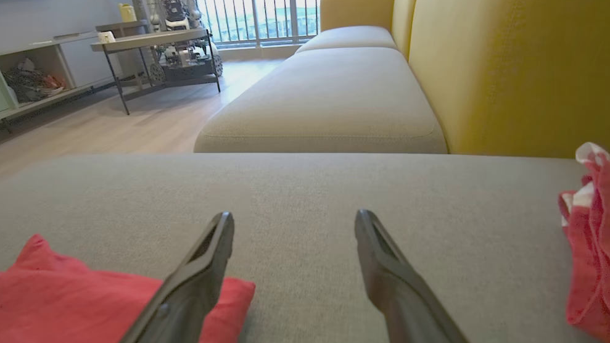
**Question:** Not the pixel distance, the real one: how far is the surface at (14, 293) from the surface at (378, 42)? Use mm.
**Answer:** Around 1812 millimetres.

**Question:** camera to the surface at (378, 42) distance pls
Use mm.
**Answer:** Around 1716 millimetres.

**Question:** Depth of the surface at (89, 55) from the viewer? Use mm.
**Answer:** Around 2381 millimetres.

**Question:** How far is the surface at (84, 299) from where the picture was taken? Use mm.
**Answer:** Around 189 millimetres.

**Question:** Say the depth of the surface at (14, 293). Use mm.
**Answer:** Around 195 millimetres.

